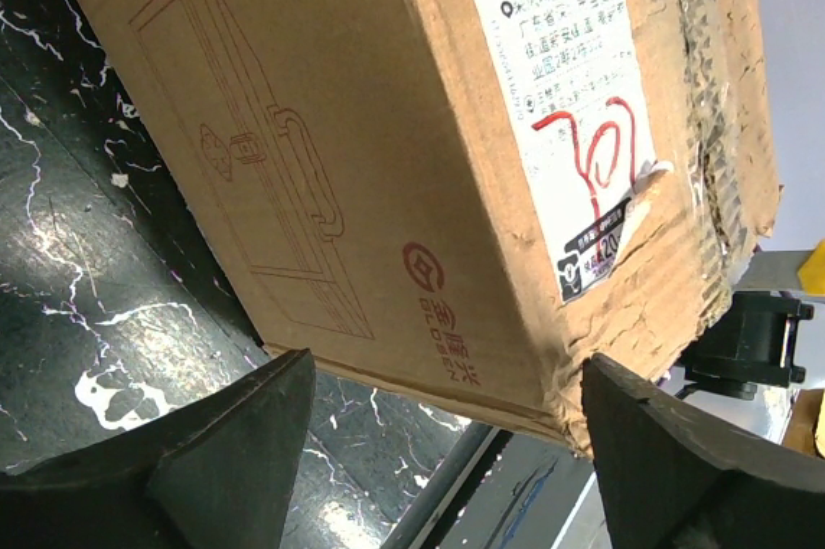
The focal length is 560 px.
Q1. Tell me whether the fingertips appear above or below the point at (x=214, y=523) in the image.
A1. above

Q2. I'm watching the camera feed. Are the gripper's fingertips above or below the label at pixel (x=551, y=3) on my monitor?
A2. below

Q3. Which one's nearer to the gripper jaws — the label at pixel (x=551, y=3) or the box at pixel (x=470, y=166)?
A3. box

